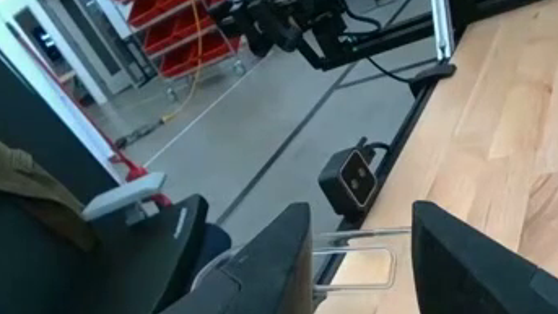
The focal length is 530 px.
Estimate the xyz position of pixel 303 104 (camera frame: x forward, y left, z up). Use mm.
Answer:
(3357, -161, 334)

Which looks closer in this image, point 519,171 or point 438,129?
point 519,171

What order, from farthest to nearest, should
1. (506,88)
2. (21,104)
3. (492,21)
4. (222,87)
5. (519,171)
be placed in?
1. (222,87)
2. (21,104)
3. (492,21)
4. (506,88)
5. (519,171)

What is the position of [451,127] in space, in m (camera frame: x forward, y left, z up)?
(0.522, -0.175, 0.030)

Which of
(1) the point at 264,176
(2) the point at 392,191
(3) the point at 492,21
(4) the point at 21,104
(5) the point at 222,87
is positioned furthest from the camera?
(5) the point at 222,87

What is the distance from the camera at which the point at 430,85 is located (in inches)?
25.33

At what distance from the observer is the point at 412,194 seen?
1.508 feet

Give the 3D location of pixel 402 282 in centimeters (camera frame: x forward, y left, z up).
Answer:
(37.5, -8.9, -8.9)

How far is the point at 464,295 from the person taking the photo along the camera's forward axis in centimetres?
7.7

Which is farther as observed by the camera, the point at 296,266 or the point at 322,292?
the point at 322,292

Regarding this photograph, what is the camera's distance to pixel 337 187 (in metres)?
0.476

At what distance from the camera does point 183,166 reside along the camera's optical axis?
3.511m

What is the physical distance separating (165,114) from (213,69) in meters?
0.691

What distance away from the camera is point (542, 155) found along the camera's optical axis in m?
0.410

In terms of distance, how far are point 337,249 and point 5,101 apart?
39.87 inches

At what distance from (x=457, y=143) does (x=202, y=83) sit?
4.241 metres

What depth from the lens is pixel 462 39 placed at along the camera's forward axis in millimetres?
708

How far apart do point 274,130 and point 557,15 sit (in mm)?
2639

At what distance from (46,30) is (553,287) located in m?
5.027

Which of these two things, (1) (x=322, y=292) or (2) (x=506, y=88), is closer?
(1) (x=322, y=292)

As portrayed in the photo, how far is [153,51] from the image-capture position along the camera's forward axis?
4815 millimetres

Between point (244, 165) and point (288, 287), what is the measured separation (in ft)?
9.666

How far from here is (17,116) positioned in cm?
119.4
